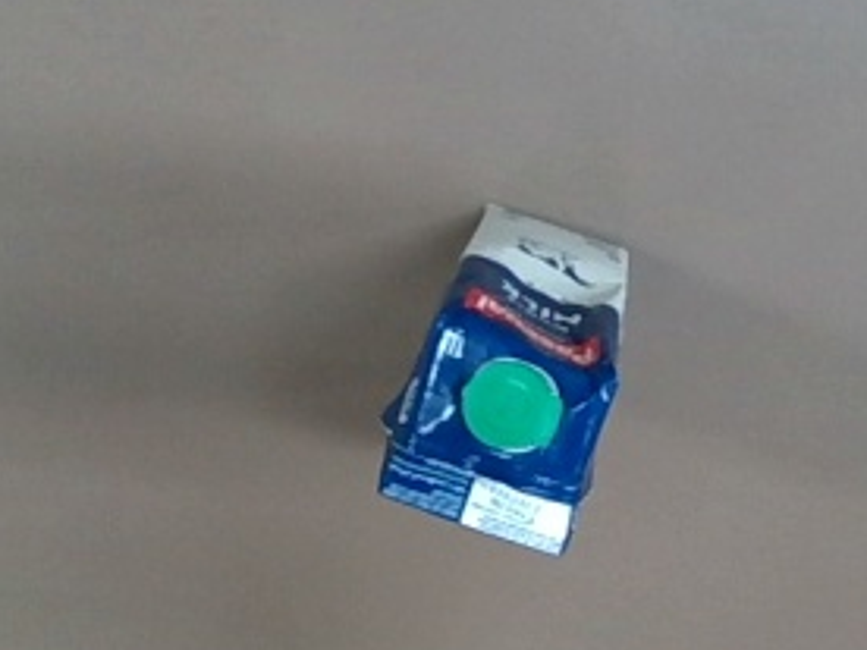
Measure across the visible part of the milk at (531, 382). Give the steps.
True size ≈ 6.9 cm
Endpoints: (426, 345), (606, 409)
Apparent size = √((606 − 426)² + (409 − 345)²) = 191 px
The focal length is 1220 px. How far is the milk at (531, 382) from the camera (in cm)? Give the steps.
Depth = focal length × true size / apparent size = 1220 × 6.9 / 191 = 44.1 cm
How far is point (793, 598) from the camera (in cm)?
66.3
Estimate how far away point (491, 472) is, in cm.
43.6
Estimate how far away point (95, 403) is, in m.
0.656
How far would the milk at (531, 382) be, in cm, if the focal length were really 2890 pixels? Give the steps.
Depth = focal length × true size / apparent size = 2890 × 6.9 / 191 = 104.4 cm
